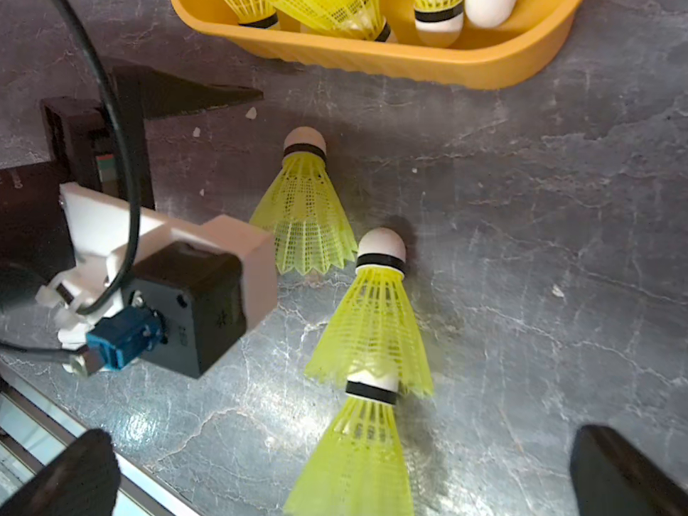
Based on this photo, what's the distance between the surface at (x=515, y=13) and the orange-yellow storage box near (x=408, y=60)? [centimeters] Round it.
9
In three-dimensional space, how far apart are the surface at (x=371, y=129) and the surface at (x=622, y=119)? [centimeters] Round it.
14
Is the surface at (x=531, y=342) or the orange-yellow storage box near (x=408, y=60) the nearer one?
orange-yellow storage box near (x=408, y=60)
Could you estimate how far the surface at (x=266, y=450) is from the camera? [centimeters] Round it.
30
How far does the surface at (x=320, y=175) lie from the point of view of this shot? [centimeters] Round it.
28
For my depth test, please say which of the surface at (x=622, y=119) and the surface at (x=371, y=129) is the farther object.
surface at (x=371, y=129)
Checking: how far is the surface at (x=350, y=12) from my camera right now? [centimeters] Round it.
24
